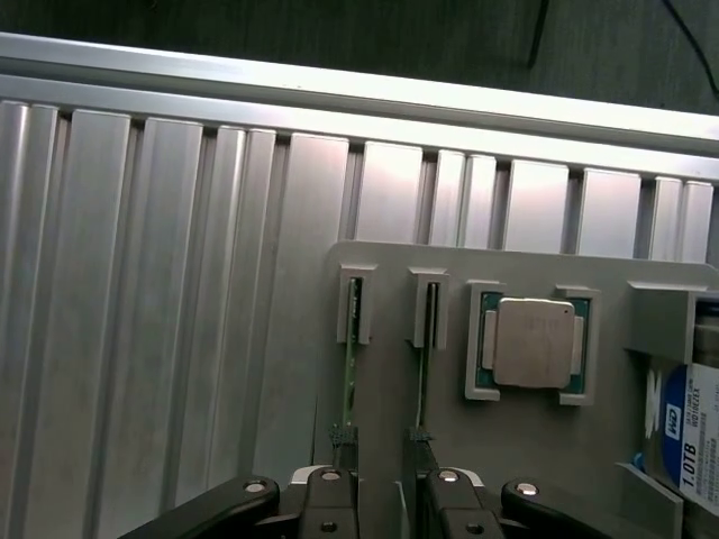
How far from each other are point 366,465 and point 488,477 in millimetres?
63

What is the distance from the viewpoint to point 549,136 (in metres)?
0.242

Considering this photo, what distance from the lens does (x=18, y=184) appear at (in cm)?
23.6

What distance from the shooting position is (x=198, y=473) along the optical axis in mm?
233

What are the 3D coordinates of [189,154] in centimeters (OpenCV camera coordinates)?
(-9.1, -6.4, 23.6)

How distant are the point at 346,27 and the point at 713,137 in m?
1.026

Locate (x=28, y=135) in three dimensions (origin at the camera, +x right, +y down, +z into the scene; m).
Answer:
(-0.178, -0.075, 0.236)

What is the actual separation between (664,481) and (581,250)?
117mm

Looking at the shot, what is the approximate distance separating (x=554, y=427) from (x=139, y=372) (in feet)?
0.722

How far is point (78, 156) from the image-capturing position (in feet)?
0.772

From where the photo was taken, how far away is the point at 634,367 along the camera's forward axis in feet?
0.755

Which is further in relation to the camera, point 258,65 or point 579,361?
point 258,65

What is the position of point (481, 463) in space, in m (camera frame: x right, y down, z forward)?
(0.064, 0.098, 0.228)

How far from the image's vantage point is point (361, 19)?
1086 millimetres

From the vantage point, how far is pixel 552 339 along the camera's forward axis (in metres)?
0.215

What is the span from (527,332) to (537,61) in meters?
1.109

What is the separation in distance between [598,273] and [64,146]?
0.967ft

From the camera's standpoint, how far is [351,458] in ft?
0.404

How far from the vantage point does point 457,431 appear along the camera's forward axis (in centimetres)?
22.8
